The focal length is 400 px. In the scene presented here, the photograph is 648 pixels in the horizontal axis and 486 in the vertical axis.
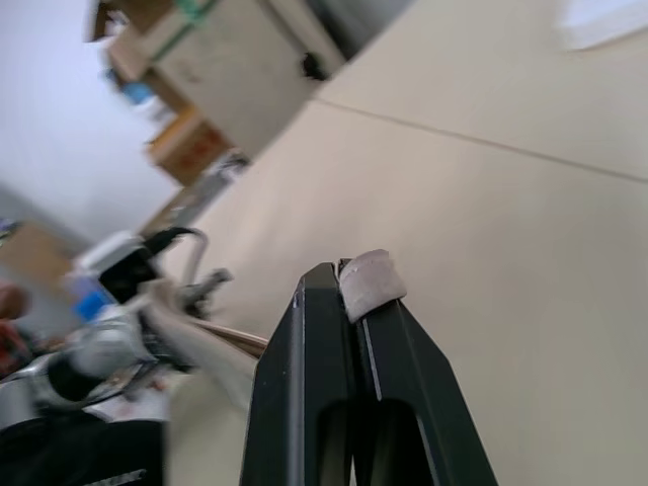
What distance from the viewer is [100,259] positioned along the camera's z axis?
0.294 metres

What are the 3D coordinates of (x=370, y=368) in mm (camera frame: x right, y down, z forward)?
(8, 20, 62)

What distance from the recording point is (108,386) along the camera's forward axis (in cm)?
39.8

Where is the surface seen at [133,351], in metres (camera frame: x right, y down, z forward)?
(-0.166, 0.098, 0.355)

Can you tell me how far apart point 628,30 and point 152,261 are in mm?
392

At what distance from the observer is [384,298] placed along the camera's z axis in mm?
70

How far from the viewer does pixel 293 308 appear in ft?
0.241

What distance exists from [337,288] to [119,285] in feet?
0.910

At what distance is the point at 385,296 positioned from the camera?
0.232ft

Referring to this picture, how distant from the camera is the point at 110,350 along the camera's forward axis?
36.8 centimetres

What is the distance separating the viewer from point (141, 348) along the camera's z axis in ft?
1.057

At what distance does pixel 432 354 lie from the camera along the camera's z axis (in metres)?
0.065

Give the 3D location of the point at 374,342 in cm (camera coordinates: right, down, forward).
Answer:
(0.9, 1.6, 6.4)

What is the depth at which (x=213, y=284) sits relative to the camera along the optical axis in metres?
0.354

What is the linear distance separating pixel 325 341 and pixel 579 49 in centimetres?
35.5
